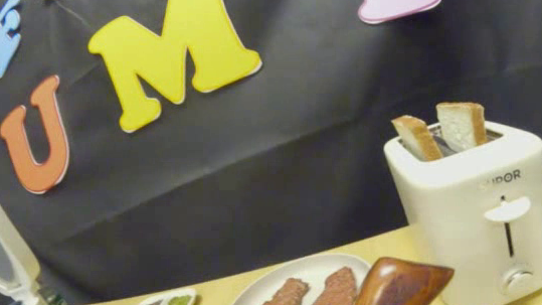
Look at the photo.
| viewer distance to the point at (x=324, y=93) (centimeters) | 59.4 |
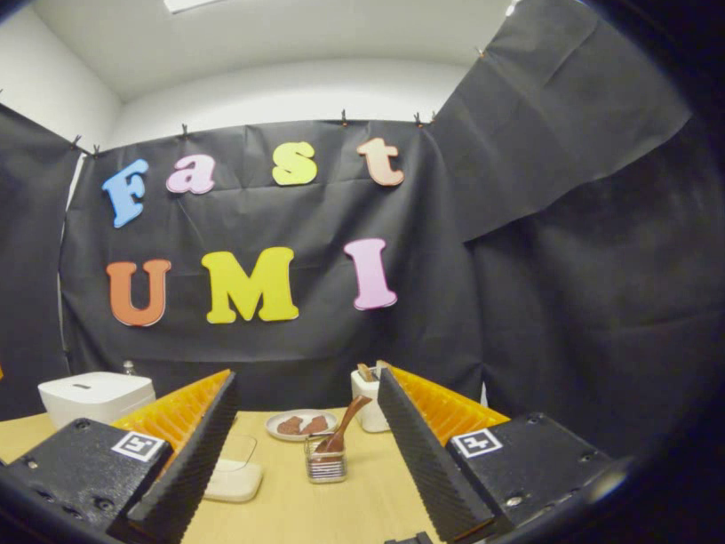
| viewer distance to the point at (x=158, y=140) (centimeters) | 100.9 |
